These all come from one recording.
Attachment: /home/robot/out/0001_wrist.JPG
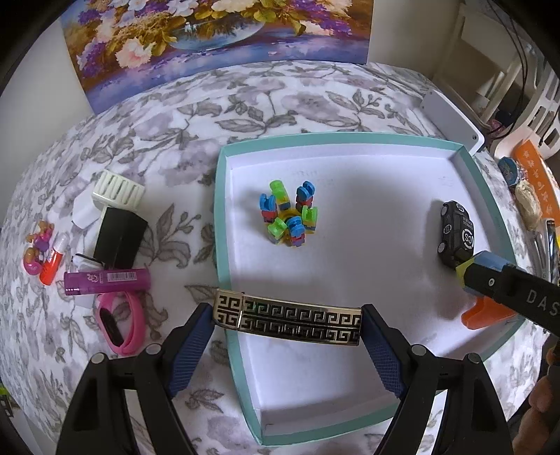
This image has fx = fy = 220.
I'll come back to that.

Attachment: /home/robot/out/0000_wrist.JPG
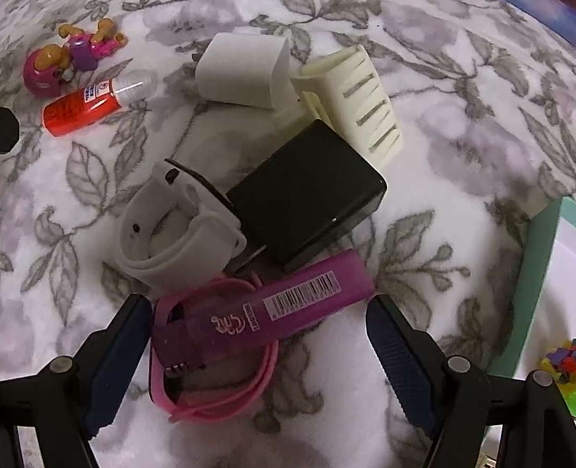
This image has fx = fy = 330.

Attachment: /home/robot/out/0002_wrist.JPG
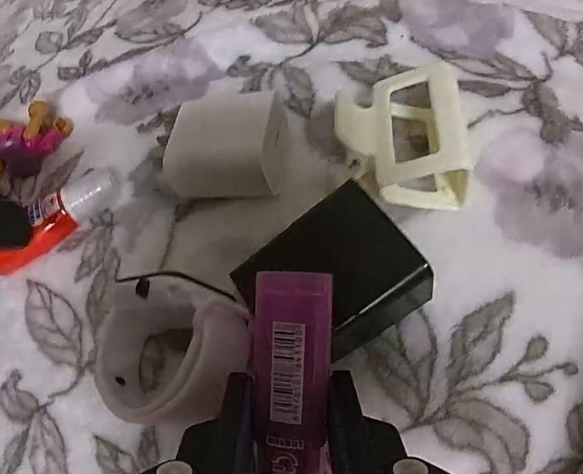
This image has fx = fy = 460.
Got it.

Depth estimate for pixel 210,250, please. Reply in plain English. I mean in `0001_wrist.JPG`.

167 mm from the camera.

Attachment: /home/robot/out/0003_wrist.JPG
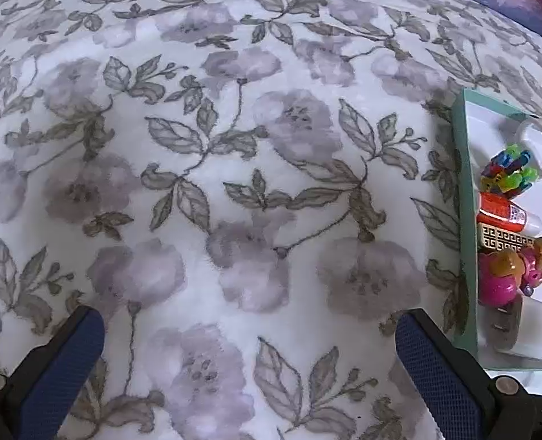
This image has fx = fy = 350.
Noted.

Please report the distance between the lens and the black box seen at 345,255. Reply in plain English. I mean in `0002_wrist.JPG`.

Roughly 133 mm from the viewpoint.

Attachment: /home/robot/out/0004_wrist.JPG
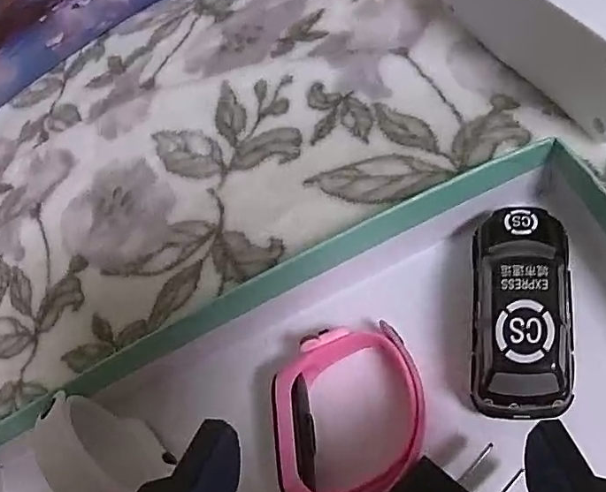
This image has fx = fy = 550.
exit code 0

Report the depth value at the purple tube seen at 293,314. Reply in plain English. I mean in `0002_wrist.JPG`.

Looks like 112 mm.

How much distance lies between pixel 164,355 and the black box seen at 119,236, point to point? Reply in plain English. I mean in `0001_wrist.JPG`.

I get 129 mm.

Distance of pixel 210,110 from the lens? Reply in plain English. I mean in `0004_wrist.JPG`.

That's 269 mm.

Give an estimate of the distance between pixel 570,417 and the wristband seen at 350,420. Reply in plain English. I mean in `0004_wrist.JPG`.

I get 74 mm.

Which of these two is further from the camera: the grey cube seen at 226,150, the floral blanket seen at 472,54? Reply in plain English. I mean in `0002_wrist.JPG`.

I'd go with the floral blanket.

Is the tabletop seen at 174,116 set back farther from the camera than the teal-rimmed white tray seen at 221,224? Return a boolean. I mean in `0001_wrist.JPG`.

true

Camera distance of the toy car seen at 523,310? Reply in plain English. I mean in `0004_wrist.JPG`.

147 mm or so.

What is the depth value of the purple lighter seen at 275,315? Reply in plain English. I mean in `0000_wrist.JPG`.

112 mm or so.

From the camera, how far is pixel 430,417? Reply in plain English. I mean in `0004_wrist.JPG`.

170 mm or so.

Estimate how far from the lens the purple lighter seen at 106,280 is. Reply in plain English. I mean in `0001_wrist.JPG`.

Approximately 124 mm.

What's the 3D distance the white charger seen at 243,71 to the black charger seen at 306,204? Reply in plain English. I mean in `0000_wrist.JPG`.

About 79 mm, straight-line.

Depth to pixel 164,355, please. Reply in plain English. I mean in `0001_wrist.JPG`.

It's about 67 mm away.

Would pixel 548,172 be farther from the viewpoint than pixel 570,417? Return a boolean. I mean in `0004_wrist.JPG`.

true

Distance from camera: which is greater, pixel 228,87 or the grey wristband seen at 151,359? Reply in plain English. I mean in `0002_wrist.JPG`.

Pixel 228,87 is the farther one.

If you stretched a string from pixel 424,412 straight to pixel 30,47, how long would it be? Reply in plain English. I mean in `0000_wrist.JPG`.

approx 393 mm

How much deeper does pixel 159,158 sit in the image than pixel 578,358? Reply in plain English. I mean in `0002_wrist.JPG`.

Pixel 159,158 sits 83 mm further back.

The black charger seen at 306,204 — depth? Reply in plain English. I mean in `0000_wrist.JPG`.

The black charger seen at 306,204 sits about 119 mm away.

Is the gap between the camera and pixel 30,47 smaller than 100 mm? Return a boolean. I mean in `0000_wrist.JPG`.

false

